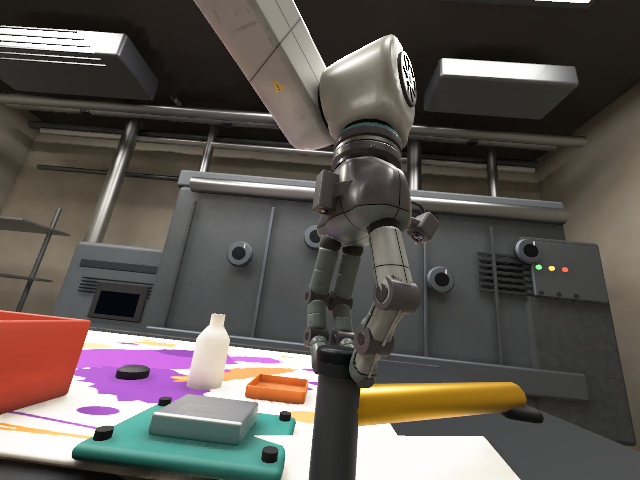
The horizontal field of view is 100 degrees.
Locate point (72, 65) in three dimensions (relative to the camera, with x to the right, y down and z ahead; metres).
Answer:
(-2.381, -1.679, 2.603)

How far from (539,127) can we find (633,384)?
3.015 meters

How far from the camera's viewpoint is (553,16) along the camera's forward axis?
7.626 ft

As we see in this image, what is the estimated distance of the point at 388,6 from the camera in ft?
7.808

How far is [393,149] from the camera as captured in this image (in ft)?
0.705

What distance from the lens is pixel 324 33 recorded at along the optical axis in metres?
2.661

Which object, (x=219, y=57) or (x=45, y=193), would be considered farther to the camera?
(x=45, y=193)

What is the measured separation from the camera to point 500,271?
2161 millimetres

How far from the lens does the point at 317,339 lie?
0.211 metres

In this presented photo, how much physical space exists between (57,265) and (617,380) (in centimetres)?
616.5

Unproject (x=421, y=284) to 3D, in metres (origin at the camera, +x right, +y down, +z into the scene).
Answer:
(0.814, 0.357, 2.171)

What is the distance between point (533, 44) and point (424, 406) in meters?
3.636

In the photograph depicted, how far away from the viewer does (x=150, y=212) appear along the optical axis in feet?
13.233

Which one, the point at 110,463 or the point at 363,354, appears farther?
the point at 110,463

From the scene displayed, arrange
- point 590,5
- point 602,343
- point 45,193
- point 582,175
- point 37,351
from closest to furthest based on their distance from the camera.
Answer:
point 37,351
point 602,343
point 590,5
point 582,175
point 45,193

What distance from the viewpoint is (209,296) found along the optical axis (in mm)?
2167

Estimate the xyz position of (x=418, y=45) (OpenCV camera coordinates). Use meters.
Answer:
(0.975, -1.926, 2.680)

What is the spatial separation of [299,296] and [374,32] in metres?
2.581

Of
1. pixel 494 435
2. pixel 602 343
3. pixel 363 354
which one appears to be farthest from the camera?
pixel 602 343

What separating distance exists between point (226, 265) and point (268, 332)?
0.645m

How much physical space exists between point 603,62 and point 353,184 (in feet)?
13.336

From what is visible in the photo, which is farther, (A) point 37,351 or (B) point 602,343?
(B) point 602,343

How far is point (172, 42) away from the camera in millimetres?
2919
